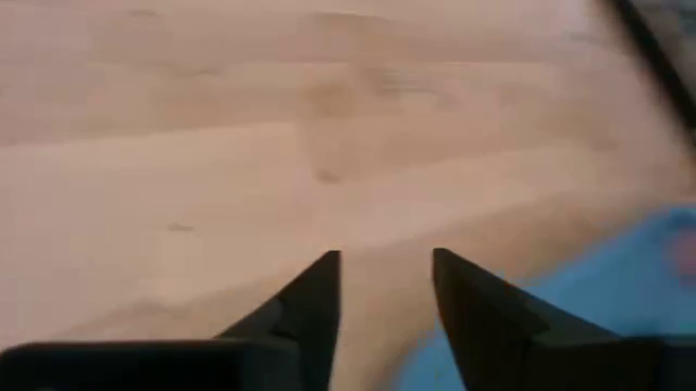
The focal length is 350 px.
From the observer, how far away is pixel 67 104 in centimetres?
18.3

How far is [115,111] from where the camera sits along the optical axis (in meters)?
0.193

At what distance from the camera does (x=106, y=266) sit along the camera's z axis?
0.545ft

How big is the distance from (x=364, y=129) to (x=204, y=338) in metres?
0.178

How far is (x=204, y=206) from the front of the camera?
0.197 metres

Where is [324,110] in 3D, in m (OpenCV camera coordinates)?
(-0.020, -0.066, 0.262)

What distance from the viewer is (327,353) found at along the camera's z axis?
0.082 meters

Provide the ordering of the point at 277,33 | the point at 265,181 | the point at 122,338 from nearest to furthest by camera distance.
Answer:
the point at 122,338 → the point at 265,181 → the point at 277,33

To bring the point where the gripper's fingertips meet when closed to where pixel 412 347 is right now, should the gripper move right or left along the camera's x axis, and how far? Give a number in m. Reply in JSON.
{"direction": "right", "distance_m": 0.030}

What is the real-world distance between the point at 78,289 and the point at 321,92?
191mm

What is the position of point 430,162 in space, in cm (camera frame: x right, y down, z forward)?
(6.6, -3.0, 29.4)

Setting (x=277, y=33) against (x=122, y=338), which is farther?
(x=277, y=33)

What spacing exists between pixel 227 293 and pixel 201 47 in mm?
162

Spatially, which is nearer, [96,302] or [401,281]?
[96,302]

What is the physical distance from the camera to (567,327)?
0.197 ft

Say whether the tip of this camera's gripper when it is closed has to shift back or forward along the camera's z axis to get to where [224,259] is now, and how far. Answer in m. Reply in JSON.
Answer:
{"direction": "forward", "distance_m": 0.083}

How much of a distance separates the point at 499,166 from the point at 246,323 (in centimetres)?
31.9

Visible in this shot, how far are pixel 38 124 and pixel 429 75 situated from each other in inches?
11.55

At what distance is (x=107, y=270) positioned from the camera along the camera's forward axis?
0.166 meters

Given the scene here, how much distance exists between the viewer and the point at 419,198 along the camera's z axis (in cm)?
27.4

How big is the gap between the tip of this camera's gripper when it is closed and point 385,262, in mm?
132

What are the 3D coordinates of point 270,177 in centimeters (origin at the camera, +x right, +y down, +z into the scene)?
(-5.1, -1.3, 22.2)

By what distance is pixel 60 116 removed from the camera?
180mm

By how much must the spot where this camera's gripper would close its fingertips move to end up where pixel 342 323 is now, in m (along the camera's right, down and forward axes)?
(-0.015, 0.055, 0.100)

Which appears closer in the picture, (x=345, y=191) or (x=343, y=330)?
(x=343, y=330)

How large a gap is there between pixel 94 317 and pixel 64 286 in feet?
0.063

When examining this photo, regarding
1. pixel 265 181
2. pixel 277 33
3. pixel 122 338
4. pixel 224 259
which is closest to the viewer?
pixel 122 338
